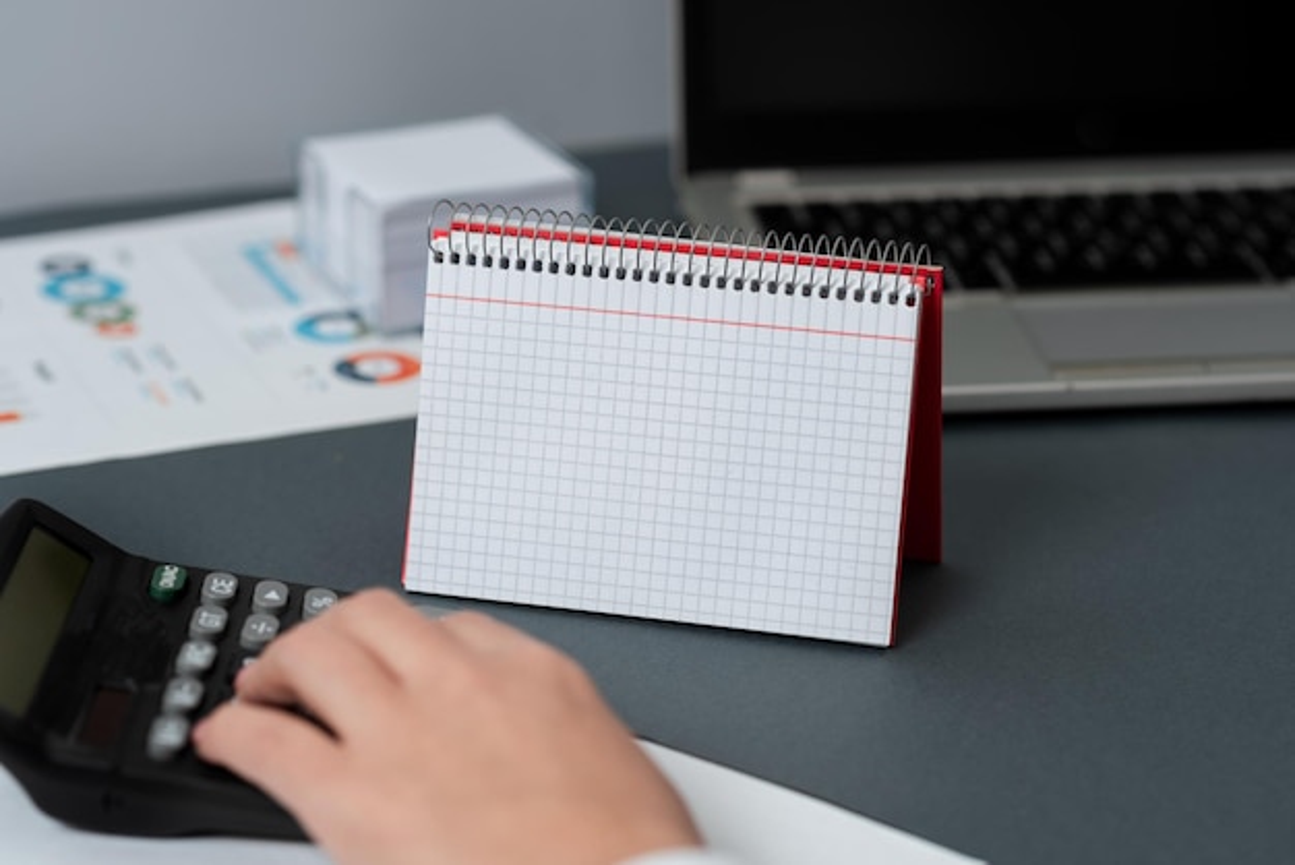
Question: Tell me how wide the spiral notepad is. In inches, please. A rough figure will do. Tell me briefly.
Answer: From the image, the width of the spiral notepad is estimated at 6in.

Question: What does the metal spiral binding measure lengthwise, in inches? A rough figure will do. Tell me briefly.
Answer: Measured end to end, the metal spiral binding is approximately 6in.

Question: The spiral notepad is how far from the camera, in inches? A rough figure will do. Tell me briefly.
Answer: The spiral notepad sits 30in from the camera.

